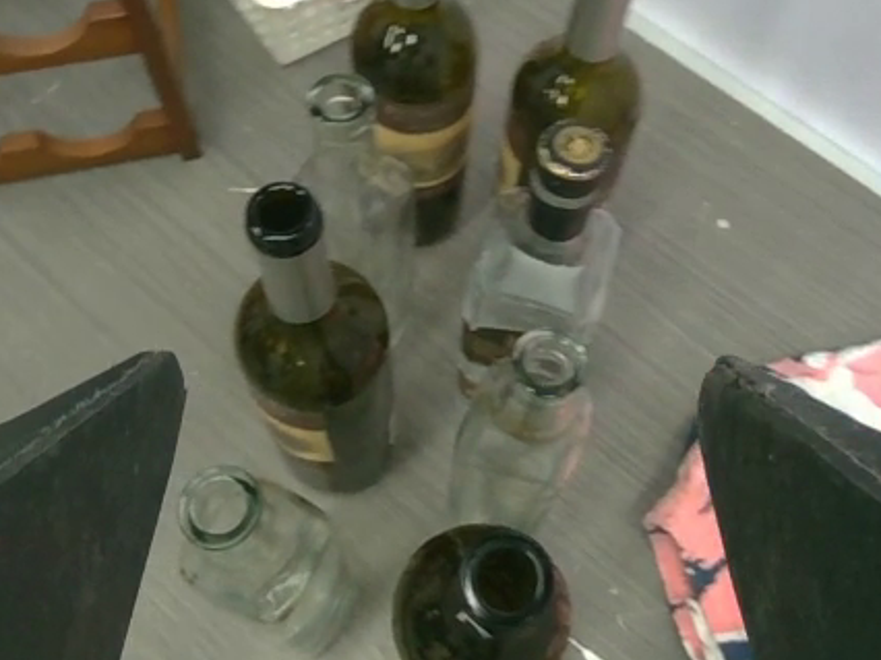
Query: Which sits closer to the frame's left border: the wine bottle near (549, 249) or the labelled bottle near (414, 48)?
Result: the labelled bottle
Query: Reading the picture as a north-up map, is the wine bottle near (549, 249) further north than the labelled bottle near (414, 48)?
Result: no
